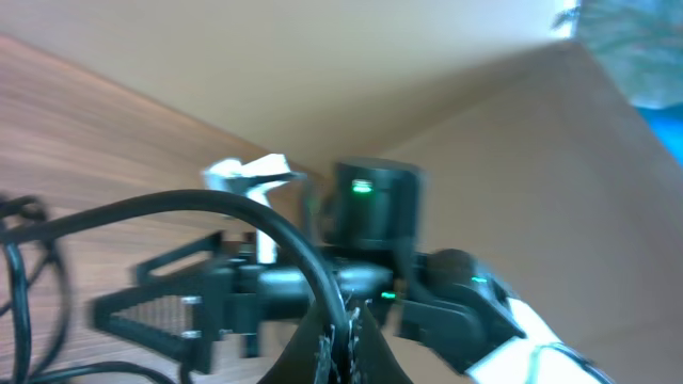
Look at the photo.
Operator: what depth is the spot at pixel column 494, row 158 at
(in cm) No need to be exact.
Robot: Maybe 91 cm.
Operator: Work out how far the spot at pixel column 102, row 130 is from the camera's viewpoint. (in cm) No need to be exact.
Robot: The depth is 48 cm.
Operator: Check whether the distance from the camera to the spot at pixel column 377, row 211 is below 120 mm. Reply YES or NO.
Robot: NO
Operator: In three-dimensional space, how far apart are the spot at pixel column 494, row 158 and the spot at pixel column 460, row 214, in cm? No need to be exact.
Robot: The distance is about 17 cm.
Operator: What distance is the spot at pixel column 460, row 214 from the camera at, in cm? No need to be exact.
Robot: I'd say 92 cm.
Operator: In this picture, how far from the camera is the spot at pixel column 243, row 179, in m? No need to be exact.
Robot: It's 0.24 m away.
